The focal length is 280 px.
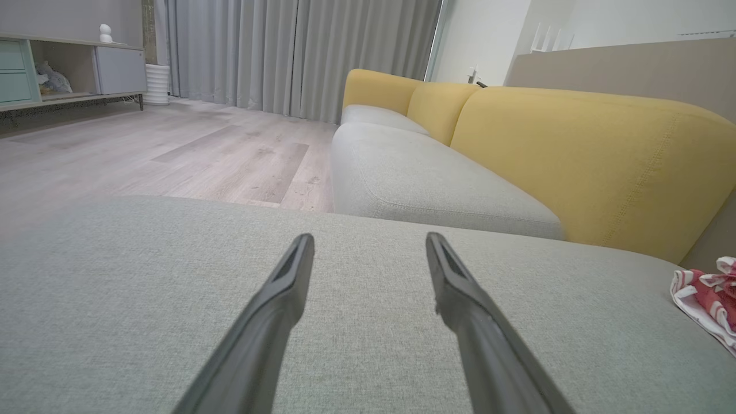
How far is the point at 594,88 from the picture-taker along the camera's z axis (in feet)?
3.637

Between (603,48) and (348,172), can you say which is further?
(603,48)

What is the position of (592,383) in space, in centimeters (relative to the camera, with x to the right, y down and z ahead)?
(17.7, 12.9, 21.2)

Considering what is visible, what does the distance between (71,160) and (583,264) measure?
6.362ft

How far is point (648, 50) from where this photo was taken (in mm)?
903

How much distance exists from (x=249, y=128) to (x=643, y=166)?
2611mm

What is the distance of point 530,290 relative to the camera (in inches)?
12.12

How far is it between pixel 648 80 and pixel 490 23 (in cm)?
145.9

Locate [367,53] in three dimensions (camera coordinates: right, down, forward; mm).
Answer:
(-1, -1979, 3307)

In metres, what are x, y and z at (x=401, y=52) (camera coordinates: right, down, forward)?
(0.399, -2.005, 3.336)

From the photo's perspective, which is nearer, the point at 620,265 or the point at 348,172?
the point at 620,265

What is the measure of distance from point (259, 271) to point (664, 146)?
0.852m

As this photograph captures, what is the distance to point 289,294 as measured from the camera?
0.254 feet

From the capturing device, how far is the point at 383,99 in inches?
107.54

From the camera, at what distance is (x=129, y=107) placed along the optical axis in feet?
7.725

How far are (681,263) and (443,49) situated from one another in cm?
291.4

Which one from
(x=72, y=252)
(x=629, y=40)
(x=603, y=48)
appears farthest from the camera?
(x=629, y=40)

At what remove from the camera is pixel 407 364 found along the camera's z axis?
0.661 ft

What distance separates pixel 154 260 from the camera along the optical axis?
25.6 centimetres

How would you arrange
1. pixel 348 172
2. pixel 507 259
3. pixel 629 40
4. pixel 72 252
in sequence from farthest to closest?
pixel 629 40
pixel 348 172
pixel 507 259
pixel 72 252

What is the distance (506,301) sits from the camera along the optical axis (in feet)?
0.927

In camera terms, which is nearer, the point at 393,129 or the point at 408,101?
the point at 393,129

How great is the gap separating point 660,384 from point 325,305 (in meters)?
0.292
